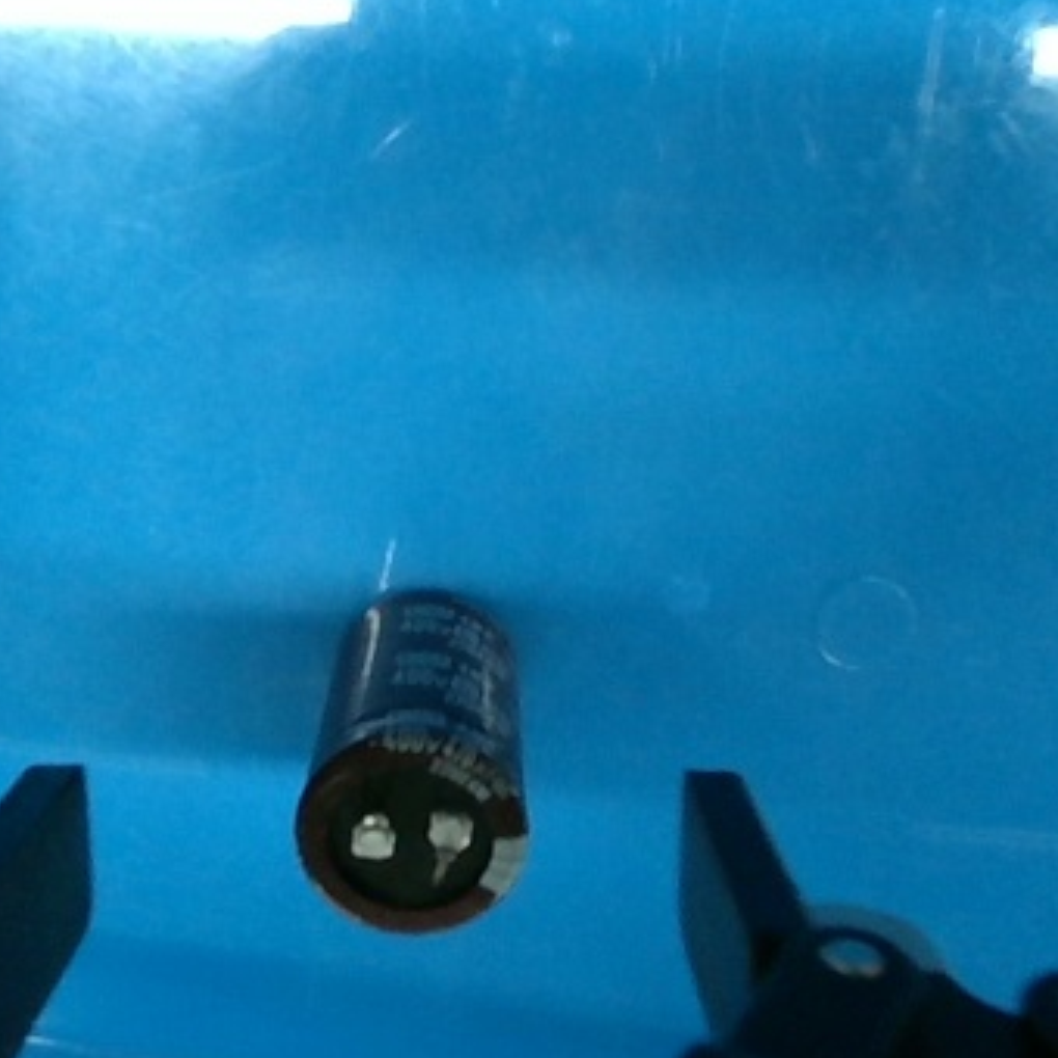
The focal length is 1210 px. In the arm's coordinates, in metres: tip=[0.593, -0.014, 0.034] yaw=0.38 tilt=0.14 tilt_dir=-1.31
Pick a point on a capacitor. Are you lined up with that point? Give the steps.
Capacitor: pixel (421, 754)
Where the gripper would land: (382, 855)
Offset right in the image ≈ 0.006 m
Offset up in the image ≈ 0.019 m
Image right, in the arm's axes = (cos(yaw), sin(yaw)) = (cos(0.38), sin(0.38)) = (0.929, 0.371)
Image up, in the arm's axes = (-sin(yaw), cos(yaw)) = (-0.371, 0.929)
Move = offset right × image right + offset up × image up = 0.006 × (0.929, 0.371) + 0.019 × (-0.371, 0.929) = (-0.001, 0.020) m
New position = tip + move = (0.593, -0.014) + (-0.001, 0.020) = (0.592, 0.006) m
Length of the move = √((-0.001)² + 0.020²) = 0.02002 m
Lined up (within 0.02 m)? 0.02002 ≥ 0.02, so no
